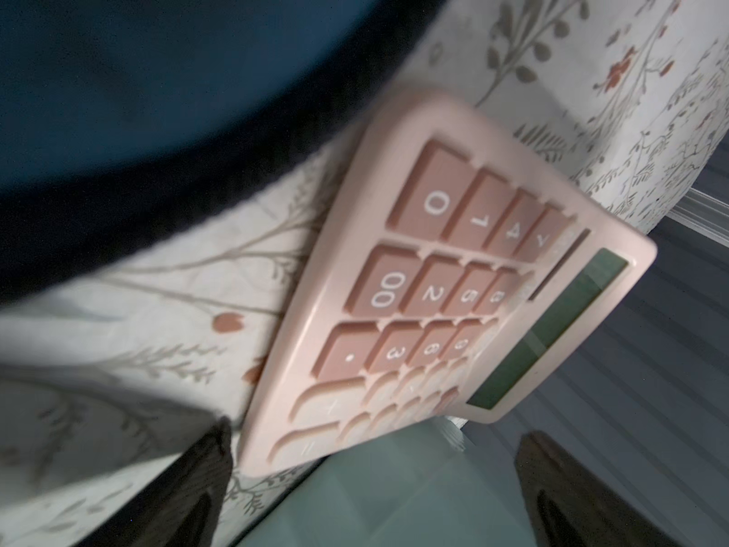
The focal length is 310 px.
In image coordinates, the gripper lies on the following side of the floral-printed white table covering at [83, 382]: right.
Looking at the gripper, you'd find the pink calculator at [471, 265] off to the right in this shot.
Pushing the pink calculator at [471, 265] to the floral-printed white table covering at [83, 382] moves it, in depth from the camera, closer
Along the image's vertical axis, the pink calculator at [471, 265] is displaced from the floral-printed white table covering at [83, 382] in this direction: up.
